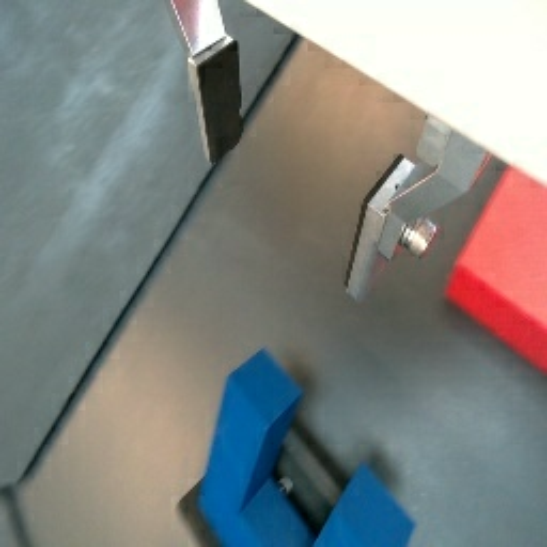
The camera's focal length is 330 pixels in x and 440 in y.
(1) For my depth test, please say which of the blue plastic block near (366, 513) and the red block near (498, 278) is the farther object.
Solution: the red block
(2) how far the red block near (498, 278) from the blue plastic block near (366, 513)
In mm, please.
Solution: 118 millimeters
